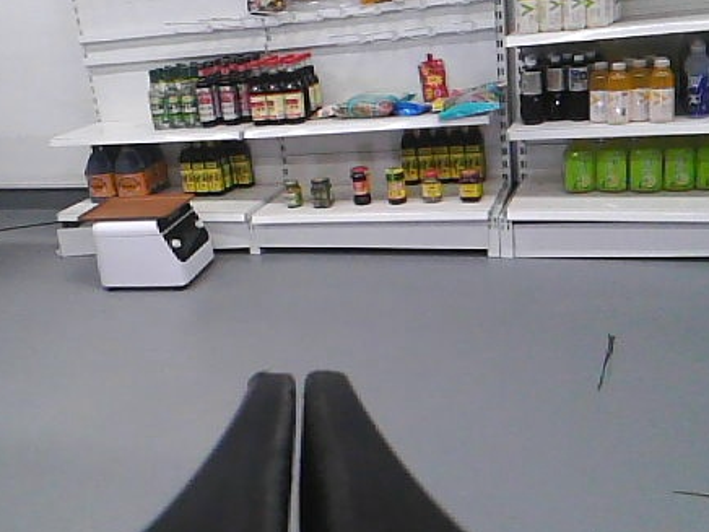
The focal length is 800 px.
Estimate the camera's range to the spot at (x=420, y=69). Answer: Close to 2.893 m.
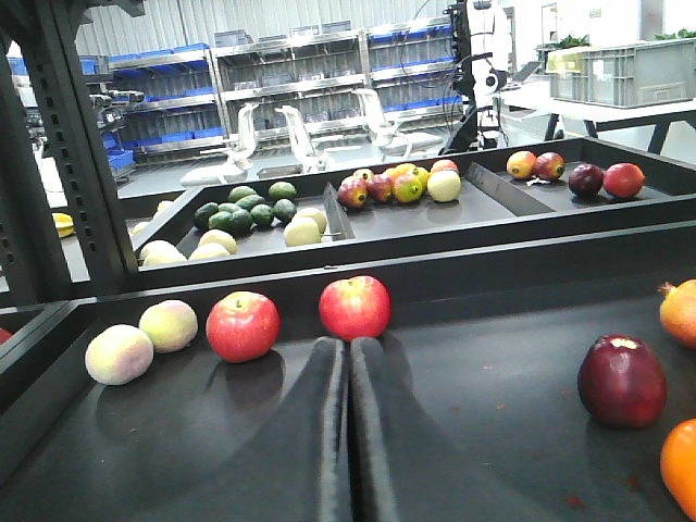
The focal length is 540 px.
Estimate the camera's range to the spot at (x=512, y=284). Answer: Close to 0.841 m.
